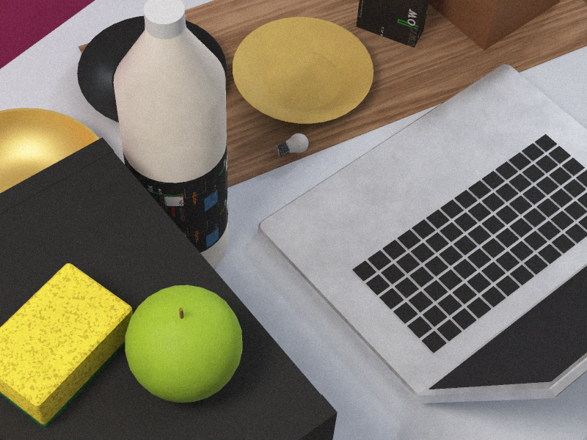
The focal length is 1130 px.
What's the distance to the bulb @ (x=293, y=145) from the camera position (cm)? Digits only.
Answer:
113.5
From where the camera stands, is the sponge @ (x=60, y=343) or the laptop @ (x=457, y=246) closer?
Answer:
sponge
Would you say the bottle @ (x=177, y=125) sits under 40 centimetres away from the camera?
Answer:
no
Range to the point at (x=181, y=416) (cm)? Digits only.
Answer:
76.9
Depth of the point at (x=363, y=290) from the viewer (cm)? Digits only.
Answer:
104.8
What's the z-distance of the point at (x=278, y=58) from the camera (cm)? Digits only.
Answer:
121.4
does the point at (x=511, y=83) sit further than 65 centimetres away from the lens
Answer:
yes
